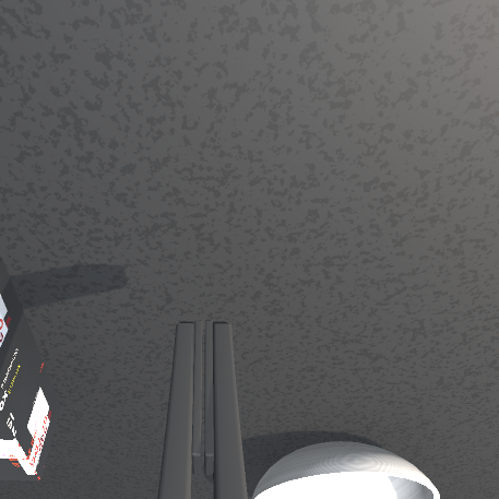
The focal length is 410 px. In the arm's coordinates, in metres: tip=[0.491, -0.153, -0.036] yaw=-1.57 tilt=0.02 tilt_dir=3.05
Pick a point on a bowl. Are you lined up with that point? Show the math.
Bowl: pixel (342, 492)
Spot straight below the gripper: (204, 255)
Error right in the picture ≈ 0.101 m
Error up in the picture ≈ -0.222 m
Picture right, in the arm's axes = (cos(yaw), sin(yaw)) = (cos(-1.57), sin(-1.57)) = (0.001, -1.000)
Picture up, in the arm's axes = (-sin(yaw), cos(yaw)) = (1.000, 0.001)
Move = error right * picture right + error up * picture up = 0.101 * (0.001, -1.000) + (-0.222) * (1.000, 0.001) = (-0.222, -0.101) m
New position = tip + move = (0.491, -0.153) + (-0.222, -0.101) = (0.269, -0.254) m
Distance to move = sqrt((-0.222)^2 + (-0.101)^2) = 0.244 m
Lined up (within 0.02 m)? 0.244 >= 0.02, so no
